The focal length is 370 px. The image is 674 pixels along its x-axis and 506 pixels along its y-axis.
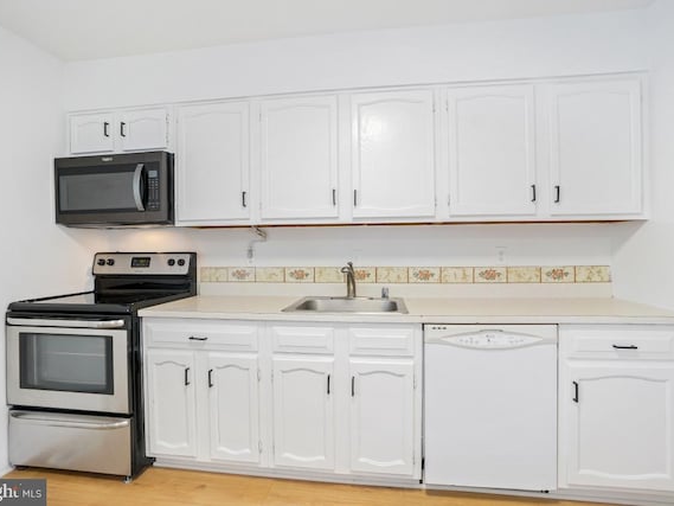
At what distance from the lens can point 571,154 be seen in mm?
1864

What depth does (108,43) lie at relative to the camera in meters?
2.13

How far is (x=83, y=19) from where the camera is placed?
1928 millimetres

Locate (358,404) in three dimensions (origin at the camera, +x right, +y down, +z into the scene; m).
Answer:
(0.10, 0.73, 1.77)

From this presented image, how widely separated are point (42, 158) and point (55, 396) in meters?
1.34

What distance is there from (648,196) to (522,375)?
1.11m

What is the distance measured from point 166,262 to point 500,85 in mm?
2252

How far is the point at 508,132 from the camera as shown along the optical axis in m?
1.90

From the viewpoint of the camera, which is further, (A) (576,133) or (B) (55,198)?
(B) (55,198)

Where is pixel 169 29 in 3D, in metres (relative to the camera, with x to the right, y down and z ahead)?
(-0.89, -1.20, 1.99)

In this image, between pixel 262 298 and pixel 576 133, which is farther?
pixel 262 298

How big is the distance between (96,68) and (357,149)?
1.70 m

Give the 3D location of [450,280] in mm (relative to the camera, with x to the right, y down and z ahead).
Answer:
(700, 167, 2267)

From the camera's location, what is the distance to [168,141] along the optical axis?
2.20m

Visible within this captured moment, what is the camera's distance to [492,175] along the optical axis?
1.92m

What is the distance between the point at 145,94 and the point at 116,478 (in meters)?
2.13

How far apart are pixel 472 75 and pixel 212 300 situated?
6.33 feet

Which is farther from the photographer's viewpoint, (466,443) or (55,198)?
(55,198)

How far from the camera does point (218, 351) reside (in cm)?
189

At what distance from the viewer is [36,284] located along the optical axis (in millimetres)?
2154

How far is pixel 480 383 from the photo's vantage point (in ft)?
5.53
